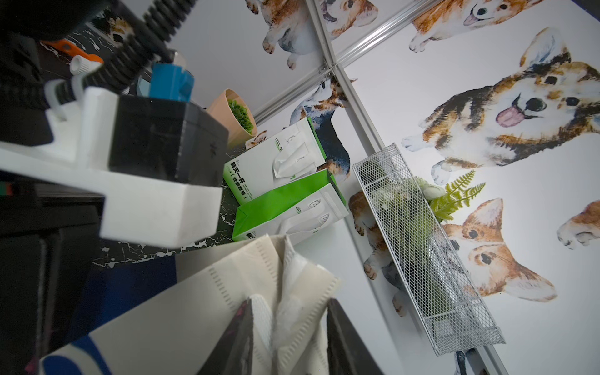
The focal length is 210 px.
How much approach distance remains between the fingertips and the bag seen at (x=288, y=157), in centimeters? 43.7 cm.
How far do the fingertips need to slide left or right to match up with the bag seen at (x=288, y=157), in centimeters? 1.1 cm left.
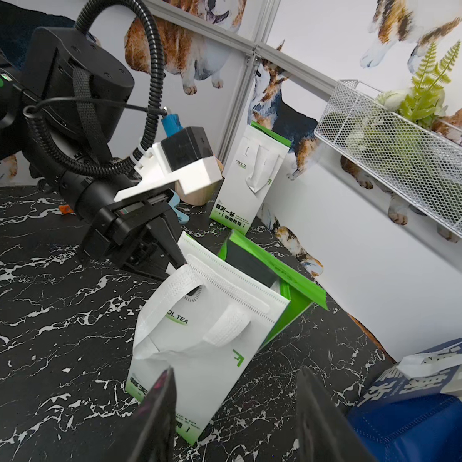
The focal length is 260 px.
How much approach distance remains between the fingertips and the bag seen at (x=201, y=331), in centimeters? 12.5 cm.
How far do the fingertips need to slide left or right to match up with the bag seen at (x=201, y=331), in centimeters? 3.8 cm left.
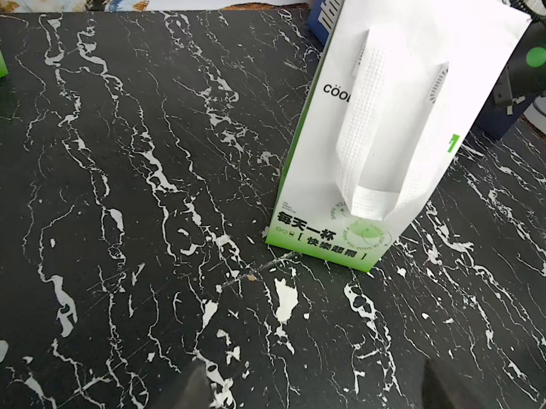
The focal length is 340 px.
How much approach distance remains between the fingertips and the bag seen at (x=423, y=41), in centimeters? 16.8 cm.
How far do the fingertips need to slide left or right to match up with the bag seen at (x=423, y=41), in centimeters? 6.6 cm right.
